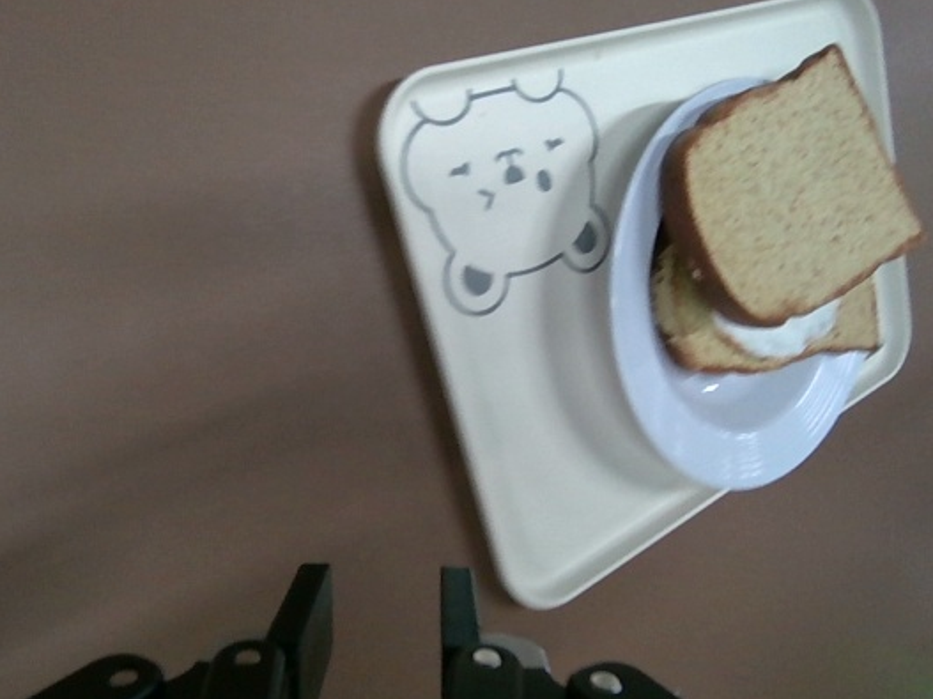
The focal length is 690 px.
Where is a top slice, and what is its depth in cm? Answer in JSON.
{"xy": [786, 207], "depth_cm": 33.5}
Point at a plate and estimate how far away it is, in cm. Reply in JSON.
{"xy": [735, 432], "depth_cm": 39.7}
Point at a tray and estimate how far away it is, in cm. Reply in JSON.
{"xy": [574, 491], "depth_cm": 36.5}
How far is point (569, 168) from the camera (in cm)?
34.6
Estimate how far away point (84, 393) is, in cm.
24.8
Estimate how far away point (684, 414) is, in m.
0.37
